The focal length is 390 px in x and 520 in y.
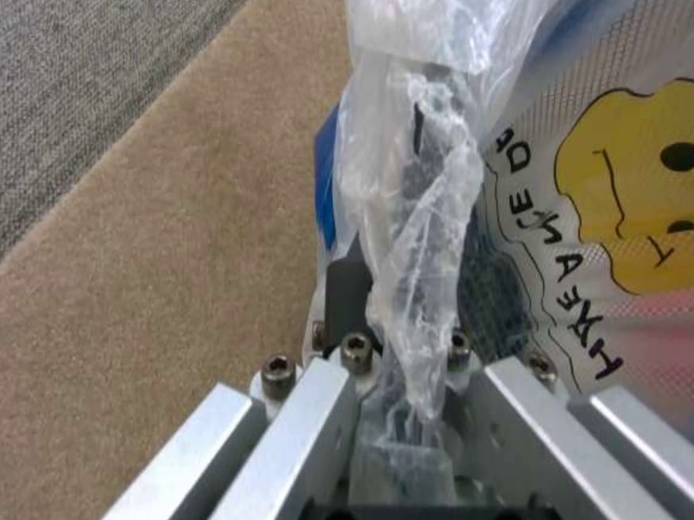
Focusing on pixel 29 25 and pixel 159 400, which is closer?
pixel 159 400

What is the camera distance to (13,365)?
29.3cm

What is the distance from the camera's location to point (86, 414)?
294 millimetres

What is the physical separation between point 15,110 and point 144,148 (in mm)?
123

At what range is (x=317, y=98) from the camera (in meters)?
0.44

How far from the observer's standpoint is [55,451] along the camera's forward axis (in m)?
0.28

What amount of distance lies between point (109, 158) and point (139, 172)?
0.03 m

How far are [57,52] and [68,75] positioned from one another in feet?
0.09

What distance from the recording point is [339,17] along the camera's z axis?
492mm

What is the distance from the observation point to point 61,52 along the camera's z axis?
1.288ft

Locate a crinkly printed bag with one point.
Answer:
(415,205)

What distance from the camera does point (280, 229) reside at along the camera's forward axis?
14.98 inches

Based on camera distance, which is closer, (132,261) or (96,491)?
(96,491)

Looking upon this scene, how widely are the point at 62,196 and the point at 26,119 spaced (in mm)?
76

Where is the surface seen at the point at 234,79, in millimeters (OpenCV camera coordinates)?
(-124, -150, 424)

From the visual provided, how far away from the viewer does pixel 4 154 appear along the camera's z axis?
347 millimetres

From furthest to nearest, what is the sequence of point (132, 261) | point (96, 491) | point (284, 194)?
point (284, 194) → point (132, 261) → point (96, 491)

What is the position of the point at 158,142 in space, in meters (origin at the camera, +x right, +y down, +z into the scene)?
(-0.186, -0.088, 0.380)
